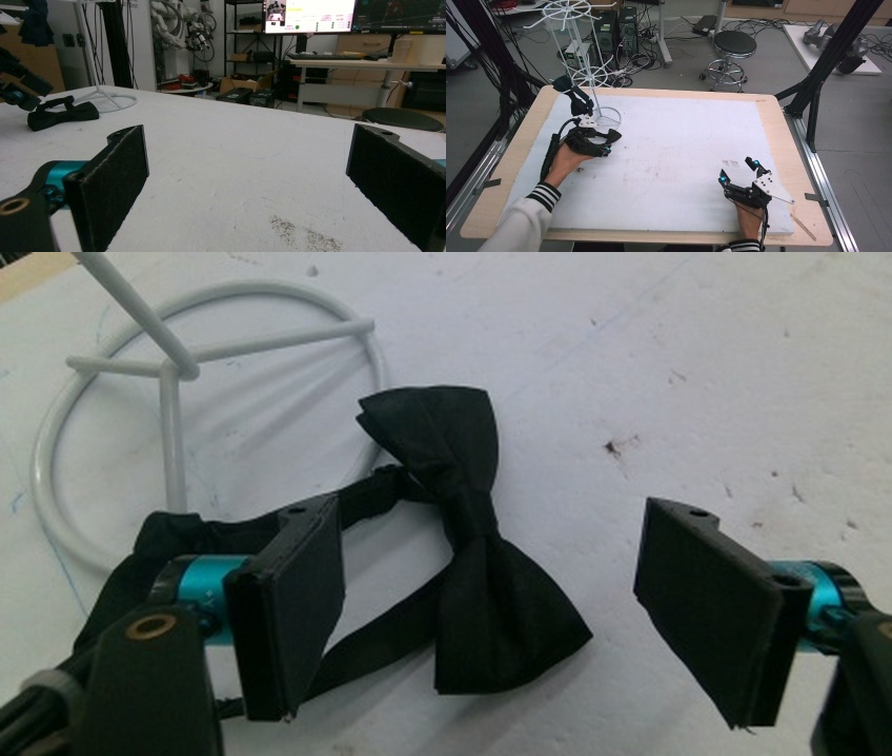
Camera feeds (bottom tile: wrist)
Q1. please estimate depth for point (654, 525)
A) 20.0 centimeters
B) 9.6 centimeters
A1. B) 9.6 centimeters

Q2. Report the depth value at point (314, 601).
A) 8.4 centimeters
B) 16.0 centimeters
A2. A) 8.4 centimeters

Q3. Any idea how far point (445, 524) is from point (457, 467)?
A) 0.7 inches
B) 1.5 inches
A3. A) 0.7 inches

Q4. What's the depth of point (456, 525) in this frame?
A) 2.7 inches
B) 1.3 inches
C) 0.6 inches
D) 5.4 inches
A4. D) 5.4 inches

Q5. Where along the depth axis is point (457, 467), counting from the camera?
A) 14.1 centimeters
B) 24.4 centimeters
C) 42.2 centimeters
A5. A) 14.1 centimeters

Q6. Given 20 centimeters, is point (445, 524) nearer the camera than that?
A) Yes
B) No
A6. A) Yes

